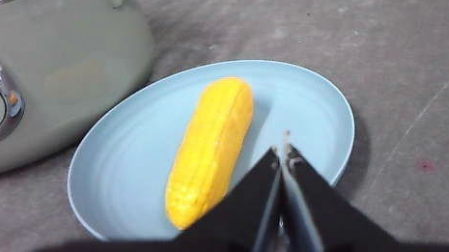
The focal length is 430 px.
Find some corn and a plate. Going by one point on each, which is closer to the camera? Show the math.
Corn: at (199, 180), depth: about 26.4 cm
Plate: at (122, 163), depth: about 33.0 cm
Depths: 26.4 < 33.0
Closer: corn
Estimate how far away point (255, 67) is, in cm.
39.7
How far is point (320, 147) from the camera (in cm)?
31.8
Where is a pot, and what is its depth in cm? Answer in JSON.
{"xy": [61, 41], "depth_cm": 31.6}
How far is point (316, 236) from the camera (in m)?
0.08
